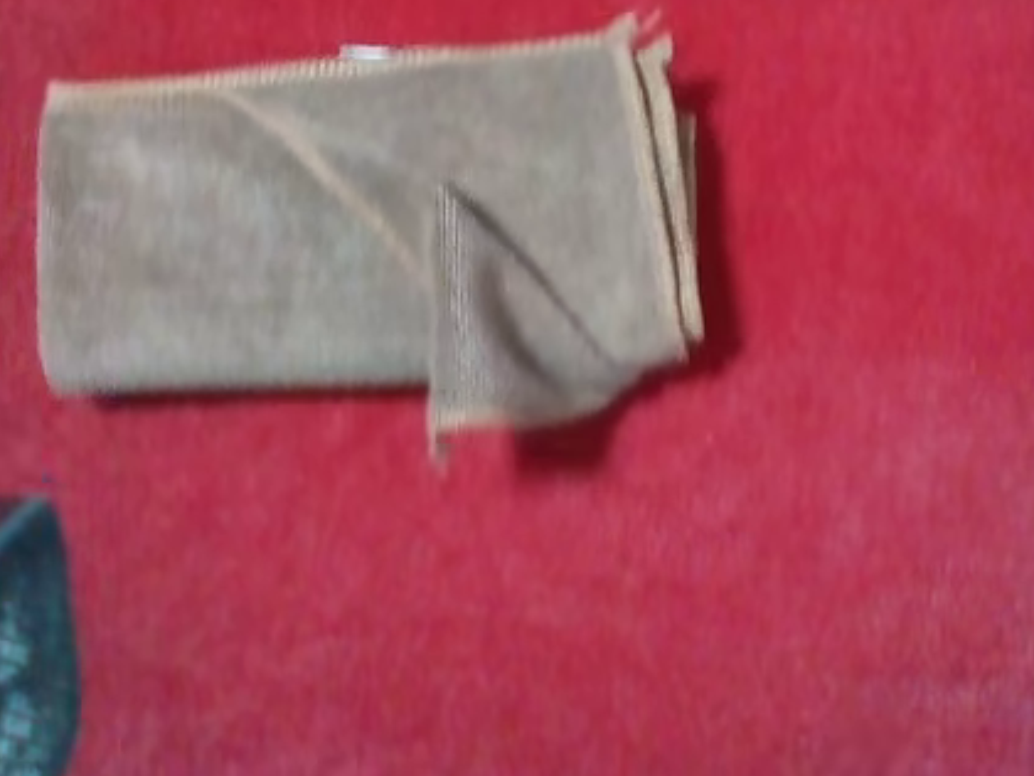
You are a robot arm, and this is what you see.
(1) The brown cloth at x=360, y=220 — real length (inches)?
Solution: Best guess, 6.9 in.
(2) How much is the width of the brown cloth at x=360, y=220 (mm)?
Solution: Close to 92 mm.
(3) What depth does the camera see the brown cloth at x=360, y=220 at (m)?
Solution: Close to 0.396 m.
